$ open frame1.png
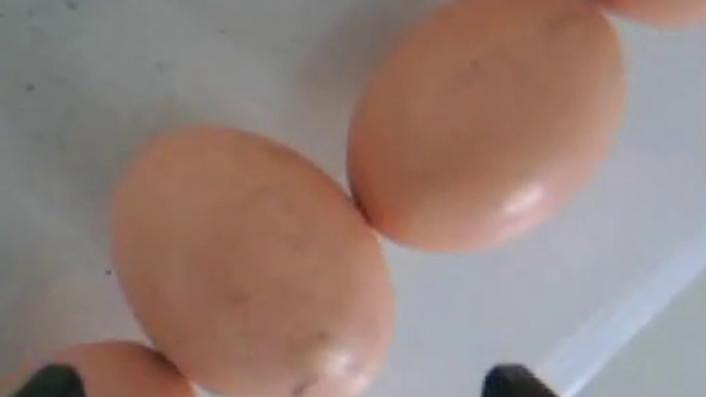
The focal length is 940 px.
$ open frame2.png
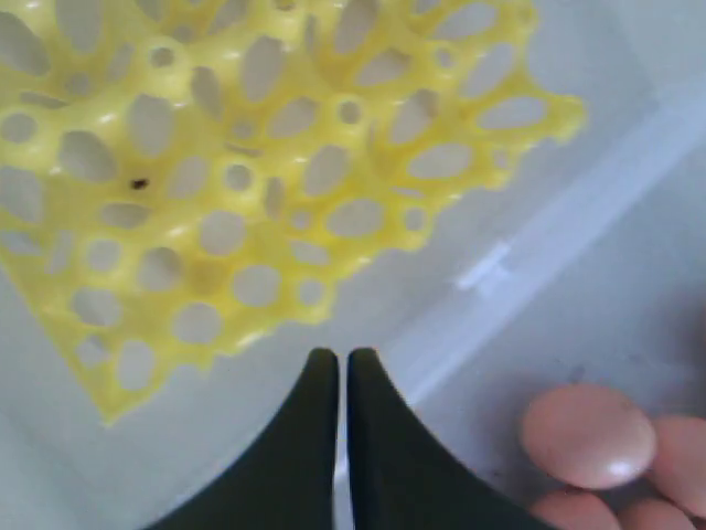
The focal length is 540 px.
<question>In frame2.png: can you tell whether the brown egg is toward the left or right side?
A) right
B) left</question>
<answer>A) right</answer>
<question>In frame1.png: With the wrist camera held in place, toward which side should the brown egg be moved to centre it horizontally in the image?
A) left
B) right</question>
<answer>A) left</answer>
